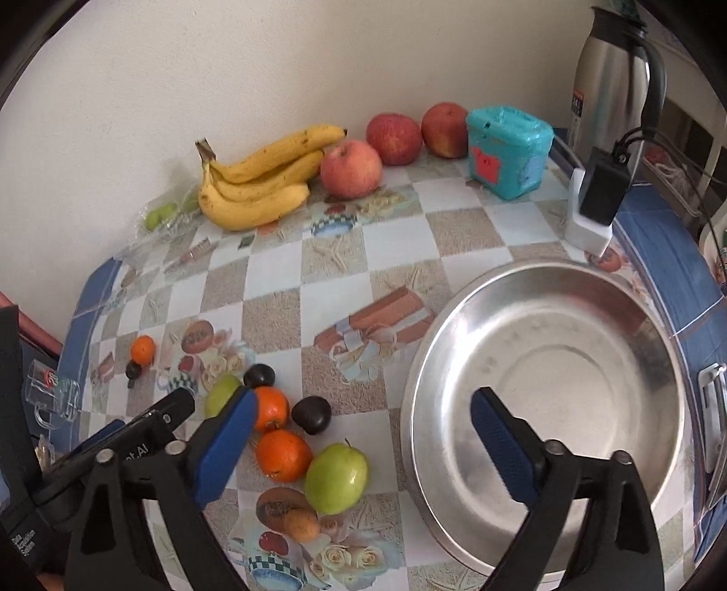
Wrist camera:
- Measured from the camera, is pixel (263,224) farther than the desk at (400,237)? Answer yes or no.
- Yes.
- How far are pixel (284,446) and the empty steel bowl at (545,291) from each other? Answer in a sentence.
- The distance from pixel (284,446) to the empty steel bowl at (545,291) is 9.0 inches.
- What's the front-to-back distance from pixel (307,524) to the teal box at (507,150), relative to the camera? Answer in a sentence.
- The teal box at (507,150) is more remote from the camera than pixel (307,524) by 2.5 inches.
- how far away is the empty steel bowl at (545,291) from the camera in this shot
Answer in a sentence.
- Relative to the camera, the empty steel bowl at (545,291) sits at a depth of 7.5 inches.
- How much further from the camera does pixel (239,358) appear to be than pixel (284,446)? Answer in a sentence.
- The difference in camera distance, pixel (239,358) minus pixel (284,446), is 3.1 inches.
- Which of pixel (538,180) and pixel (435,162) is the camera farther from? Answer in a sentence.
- For pixel (538,180) versus pixel (435,162), the deeper object is pixel (435,162).
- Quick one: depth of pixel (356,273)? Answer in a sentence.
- In this image, the depth of pixel (356,273) is roughly 10.1 inches.
